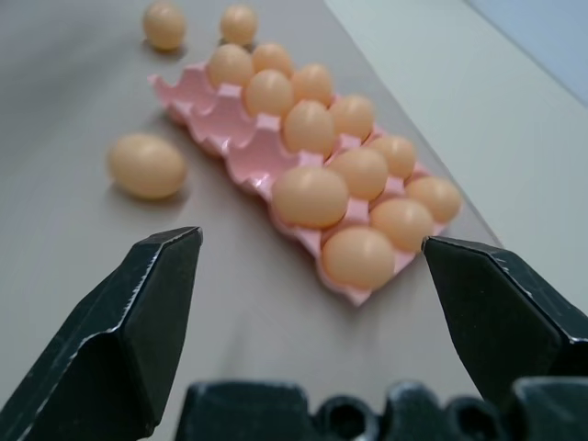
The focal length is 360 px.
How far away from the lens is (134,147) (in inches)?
8.61

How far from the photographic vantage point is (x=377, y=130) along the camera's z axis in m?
0.304

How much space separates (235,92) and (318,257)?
0.149 meters

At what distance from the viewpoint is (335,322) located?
0.215 m

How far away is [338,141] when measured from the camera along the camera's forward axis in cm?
27.7

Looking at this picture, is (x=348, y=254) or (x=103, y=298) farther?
(x=348, y=254)

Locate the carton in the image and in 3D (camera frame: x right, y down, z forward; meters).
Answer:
(240, 148), at (-0.035, -0.049, 0.255)

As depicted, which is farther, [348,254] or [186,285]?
[348,254]

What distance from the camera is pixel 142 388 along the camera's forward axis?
0.061 meters

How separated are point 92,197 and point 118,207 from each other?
17 mm

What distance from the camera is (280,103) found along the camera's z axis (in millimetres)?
275

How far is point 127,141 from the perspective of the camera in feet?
0.725

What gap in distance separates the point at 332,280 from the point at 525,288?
0.151 m

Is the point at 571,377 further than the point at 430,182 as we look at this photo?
No

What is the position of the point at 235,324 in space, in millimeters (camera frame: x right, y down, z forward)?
(-29, 58, 197)

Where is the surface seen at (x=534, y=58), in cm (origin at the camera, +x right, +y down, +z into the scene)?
(42.5, -27.7, 62.6)

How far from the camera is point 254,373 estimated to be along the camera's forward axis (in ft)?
0.600

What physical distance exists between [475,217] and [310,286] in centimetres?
18.0
